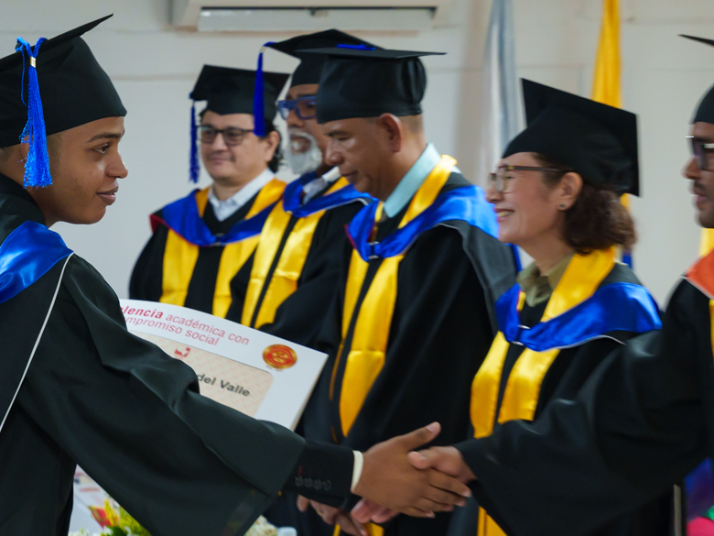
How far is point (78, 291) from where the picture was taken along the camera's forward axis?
1.83 meters

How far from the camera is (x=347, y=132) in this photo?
3343 mm

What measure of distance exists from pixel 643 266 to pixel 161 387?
4.22 m

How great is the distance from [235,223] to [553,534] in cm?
239

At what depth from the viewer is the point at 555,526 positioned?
96.2 inches

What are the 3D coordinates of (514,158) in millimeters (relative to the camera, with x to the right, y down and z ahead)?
(383, -267, 2858)

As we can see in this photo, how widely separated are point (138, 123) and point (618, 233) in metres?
2.93

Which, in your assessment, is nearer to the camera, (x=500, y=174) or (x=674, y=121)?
(x=500, y=174)

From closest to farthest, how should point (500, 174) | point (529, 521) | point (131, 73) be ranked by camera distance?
point (529, 521), point (500, 174), point (131, 73)

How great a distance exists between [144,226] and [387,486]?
302 cm

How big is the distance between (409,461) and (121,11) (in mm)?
3277

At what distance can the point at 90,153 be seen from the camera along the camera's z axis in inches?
80.2

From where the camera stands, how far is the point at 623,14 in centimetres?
562

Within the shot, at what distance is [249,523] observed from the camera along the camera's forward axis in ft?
6.21

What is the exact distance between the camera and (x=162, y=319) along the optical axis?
248 cm

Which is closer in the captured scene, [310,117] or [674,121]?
[310,117]

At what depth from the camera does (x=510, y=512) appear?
8.04 ft

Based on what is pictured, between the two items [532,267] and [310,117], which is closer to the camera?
[532,267]

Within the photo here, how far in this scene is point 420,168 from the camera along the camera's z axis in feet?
10.9

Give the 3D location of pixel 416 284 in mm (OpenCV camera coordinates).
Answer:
(162, 47, 3192)

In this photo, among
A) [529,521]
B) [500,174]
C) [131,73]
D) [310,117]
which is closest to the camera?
[529,521]

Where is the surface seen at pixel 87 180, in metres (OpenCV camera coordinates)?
(-0.49, -0.16, 2.04)

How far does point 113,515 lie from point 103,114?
90 cm
